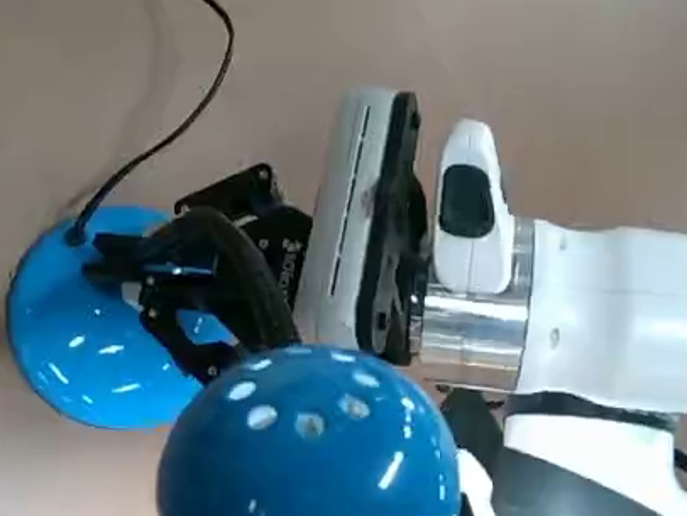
### What is the true 3D distance from the spot at (x=362, y=364) to the spot at (x=516, y=285)?
18.1 centimeters

### distance camera the spot at (x=516, y=285)
28.4 centimeters

### Roughly how much farther back than the spot at (x=362, y=364) is the spot at (x=445, y=330)?
17.2 centimeters

